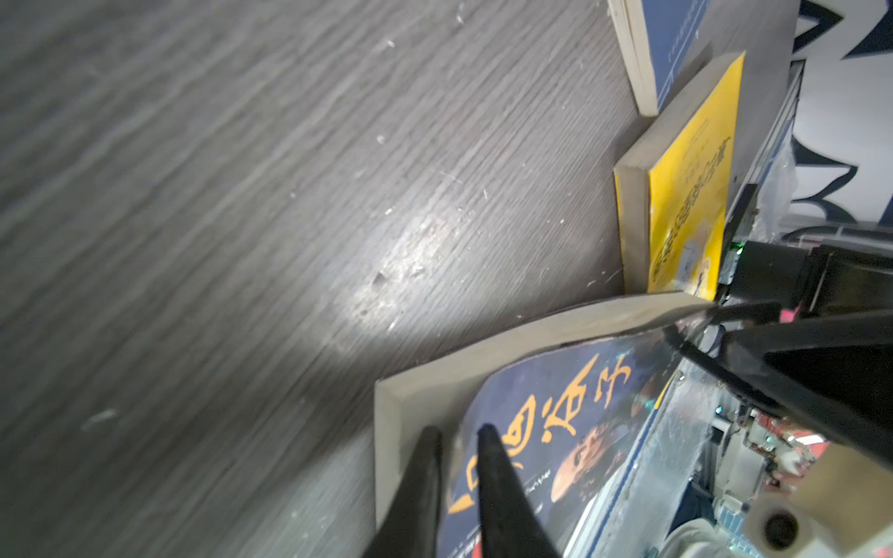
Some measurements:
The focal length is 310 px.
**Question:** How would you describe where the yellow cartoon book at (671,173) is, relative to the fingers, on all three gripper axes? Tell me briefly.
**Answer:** 11.6cm right, 5.5cm up and 10.7cm forward to reach the yellow cartoon book at (671,173).

